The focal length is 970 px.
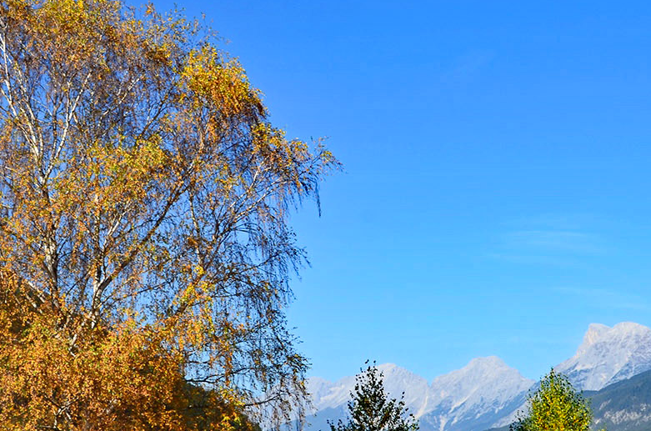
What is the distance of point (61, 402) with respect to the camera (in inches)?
1094

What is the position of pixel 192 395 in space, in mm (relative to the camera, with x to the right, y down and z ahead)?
(-3936, 5357, 29051)

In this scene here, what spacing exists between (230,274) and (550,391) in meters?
19.9

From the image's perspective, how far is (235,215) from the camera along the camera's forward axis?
105ft

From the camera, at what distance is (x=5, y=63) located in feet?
106

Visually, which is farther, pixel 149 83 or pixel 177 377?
pixel 149 83

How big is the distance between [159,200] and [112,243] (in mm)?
1949

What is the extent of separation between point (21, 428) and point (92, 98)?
1103 centimetres

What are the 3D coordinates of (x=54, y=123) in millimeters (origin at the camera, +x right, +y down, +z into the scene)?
(-8497, -2828, 32283)

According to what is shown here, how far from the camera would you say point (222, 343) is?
2898cm

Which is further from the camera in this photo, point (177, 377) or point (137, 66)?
point (137, 66)

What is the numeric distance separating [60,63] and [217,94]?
489 cm

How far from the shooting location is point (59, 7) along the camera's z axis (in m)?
32.3

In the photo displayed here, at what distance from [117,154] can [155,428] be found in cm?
812

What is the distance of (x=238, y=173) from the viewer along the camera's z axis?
32.6m

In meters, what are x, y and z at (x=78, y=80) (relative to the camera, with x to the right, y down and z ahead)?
(-7.75, -4.21, 32.41)

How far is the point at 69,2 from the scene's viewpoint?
106ft

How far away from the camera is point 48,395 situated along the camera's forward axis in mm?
27064

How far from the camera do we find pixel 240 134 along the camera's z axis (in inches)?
1302

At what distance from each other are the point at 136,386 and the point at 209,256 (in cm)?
577
